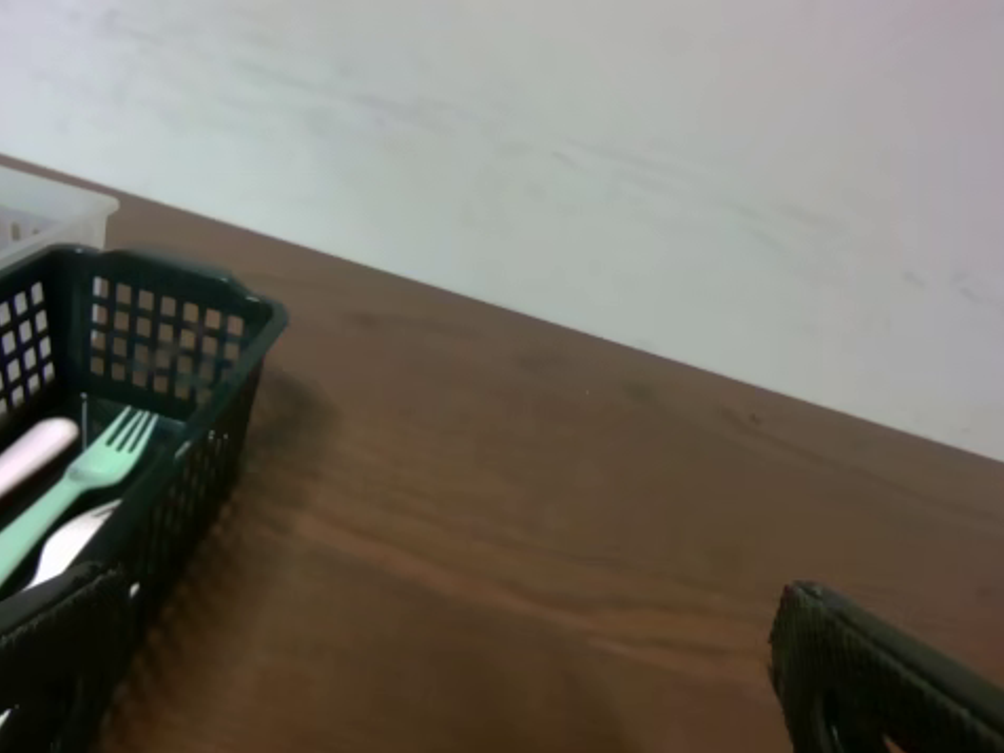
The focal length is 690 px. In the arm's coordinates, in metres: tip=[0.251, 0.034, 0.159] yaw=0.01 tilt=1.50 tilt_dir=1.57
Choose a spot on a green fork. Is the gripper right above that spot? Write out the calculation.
Green fork: at (32, 536)
Spot straight below the gripper: below the picture
Offset right in the picture ≈ -0.148 m
Offset up in the picture ≈ 0.145 m
Picture right, in the arm's axes = (cos(yaw), sin(yaw)) = (cos(0.01), sin(0.01)) = (1.000, 0.010)
Picture up, in the arm's axes = (-sin(yaw), cos(yaw)) = (-0.010, 1.000)
Move = offset right × picture right + offset up × picture up = -0.148 × (1.000, 0.010) + 0.145 × (-0.010, 1.000) = (-0.149, 0.144) m
New position = tip + move = (0.251, 0.034) + (-0.149, 0.144) = (0.102, 0.178) m
Length of the move = √((-0.149)² + 0.144²) = 0.207 m
Lined up (within 0.02 m)? 0.207 ≥ 0.02, so no
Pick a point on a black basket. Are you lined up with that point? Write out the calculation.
Black basket: at (138, 336)
Spot straight below the gripper: below the picture
Offset right in the picture ≈ -0.145 m
Offset up in the picture ≈ 0.253 m
Picture right, in the arm's axes = (cos(yaw), sin(yaw)) = (cos(0.01), sin(0.01)) = (1.000, 0.010)
Picture up, in the arm's axes = (-sin(yaw), cos(yaw)) = (-0.010, 1.000)
Move = offset right × picture right + offset up × picture up = -0.145 × (1.000, 0.010) + 0.253 × (-0.010, 1.000) = (-0.148, 0.252) m
New position = tip + move = (0.251, 0.034) + (-0.148, 0.252) = (0.103, 0.286) m
Length of the move = √((-0.148)² + 0.252²) = 0.292 m
Lined up (within 0.02 m)? 0.292 ≥ 0.02, so no
